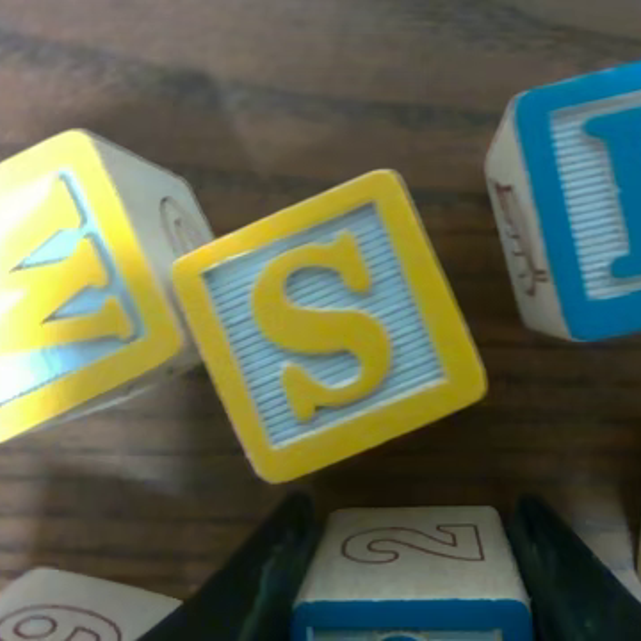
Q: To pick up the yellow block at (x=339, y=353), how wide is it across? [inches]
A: roughly 1.2 in
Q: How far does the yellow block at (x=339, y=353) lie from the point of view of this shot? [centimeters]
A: Close to 6.8 cm.
